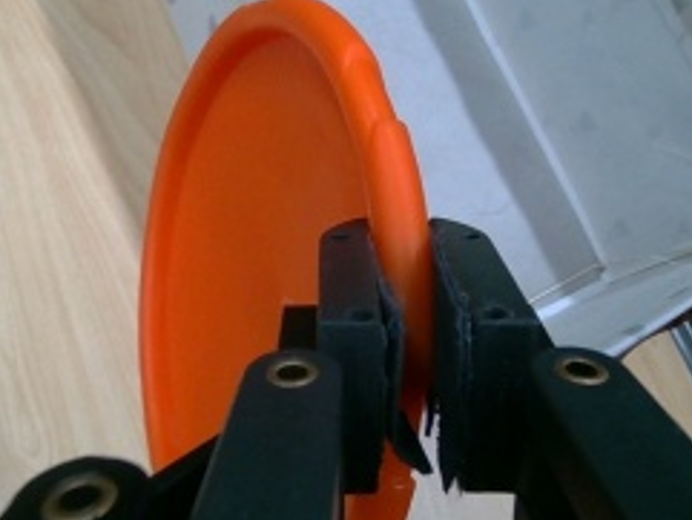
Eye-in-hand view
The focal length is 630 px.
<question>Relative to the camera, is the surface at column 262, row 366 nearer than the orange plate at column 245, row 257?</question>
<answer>Yep</answer>
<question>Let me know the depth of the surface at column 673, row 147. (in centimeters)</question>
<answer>The camera is 44.5 cm from the surface at column 673, row 147.</answer>
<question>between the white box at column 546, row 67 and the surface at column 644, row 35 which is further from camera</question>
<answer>The farther one is the white box at column 546, row 67.</answer>
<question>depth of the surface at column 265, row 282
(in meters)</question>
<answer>It's roughly 0.204 m from the lens.</answer>
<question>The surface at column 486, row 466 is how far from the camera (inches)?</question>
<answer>Its depth is about 3.2 in.</answer>
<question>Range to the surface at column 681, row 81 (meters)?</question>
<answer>Depth: 0.421 m.</answer>
